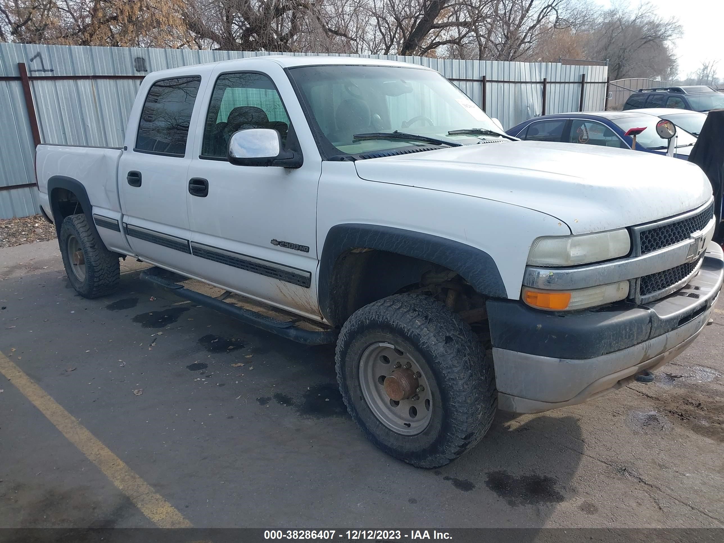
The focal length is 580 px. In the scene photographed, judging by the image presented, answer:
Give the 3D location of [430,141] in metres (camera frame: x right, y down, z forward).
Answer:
(0.42, -0.79, 3.56)

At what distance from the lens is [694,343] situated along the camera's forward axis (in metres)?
4.53

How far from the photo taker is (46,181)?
6.03m

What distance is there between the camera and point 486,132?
159 inches

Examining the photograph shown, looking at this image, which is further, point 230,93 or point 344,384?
point 230,93

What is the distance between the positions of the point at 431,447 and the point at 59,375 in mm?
2969

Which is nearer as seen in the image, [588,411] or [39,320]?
[588,411]

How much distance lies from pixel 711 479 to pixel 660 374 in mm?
1231

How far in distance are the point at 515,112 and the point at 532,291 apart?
49.5ft

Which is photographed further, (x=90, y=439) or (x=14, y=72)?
(x=14, y=72)

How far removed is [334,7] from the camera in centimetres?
1661

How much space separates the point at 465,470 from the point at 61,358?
3.34 m

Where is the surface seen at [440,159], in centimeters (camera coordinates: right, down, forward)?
(42, -60, 312)

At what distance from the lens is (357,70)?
3867 mm

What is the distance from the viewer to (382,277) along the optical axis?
133 inches

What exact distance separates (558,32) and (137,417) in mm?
36663

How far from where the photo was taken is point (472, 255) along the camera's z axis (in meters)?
2.54

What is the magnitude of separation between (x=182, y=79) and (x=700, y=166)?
4383 mm

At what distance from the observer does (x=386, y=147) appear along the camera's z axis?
3.44 metres

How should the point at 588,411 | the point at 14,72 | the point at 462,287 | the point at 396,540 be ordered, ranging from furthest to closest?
the point at 14,72 > the point at 588,411 > the point at 462,287 > the point at 396,540

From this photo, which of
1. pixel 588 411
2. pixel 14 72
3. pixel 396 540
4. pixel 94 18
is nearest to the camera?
pixel 396 540

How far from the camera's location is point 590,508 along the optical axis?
2.72 m

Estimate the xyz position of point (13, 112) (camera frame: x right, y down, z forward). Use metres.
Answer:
(-5.48, -2.50, 9.20)
